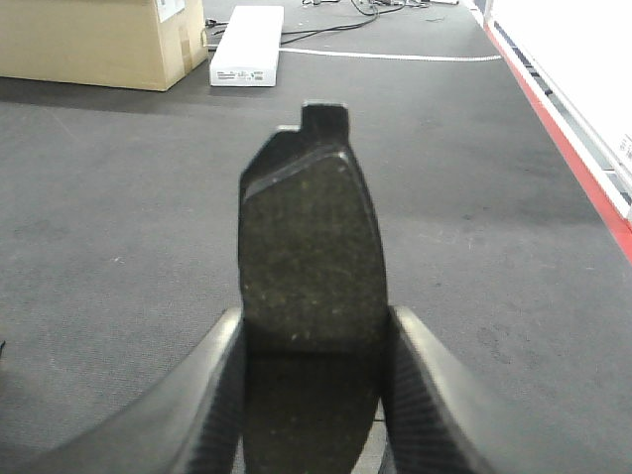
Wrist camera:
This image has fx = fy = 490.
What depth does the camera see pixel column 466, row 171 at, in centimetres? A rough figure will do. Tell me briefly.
From where the picture was taken, pixel column 466, row 171 is about 77 cm away.
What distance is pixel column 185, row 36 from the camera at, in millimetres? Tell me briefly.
In this image, the depth of pixel column 185, row 36 is roughly 1069 mm.
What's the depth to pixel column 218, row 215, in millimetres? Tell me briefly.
The z-distance from the camera to pixel column 218, row 215 is 663 mm.
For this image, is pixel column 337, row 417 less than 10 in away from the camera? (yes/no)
Yes.
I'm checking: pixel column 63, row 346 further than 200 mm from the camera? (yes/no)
Yes.
